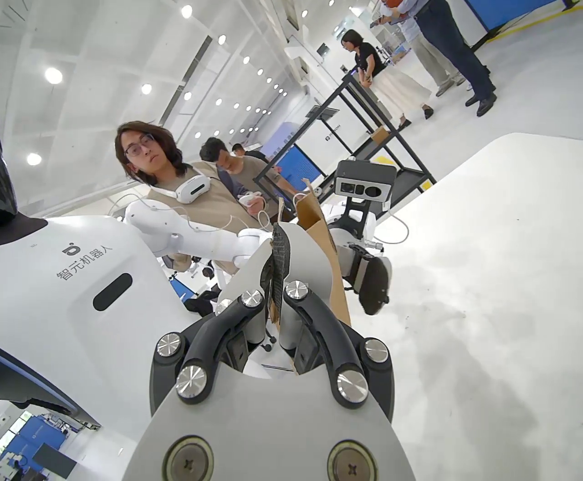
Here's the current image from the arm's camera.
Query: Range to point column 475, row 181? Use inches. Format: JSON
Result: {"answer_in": 19.1}
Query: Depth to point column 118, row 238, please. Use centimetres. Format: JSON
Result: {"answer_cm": 33.8}
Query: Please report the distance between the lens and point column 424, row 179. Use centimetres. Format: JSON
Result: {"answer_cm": 126.9}
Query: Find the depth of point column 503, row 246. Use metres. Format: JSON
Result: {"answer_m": 0.338}
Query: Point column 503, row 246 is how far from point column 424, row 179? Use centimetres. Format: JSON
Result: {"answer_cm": 111.6}
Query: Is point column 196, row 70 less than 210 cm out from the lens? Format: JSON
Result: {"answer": false}
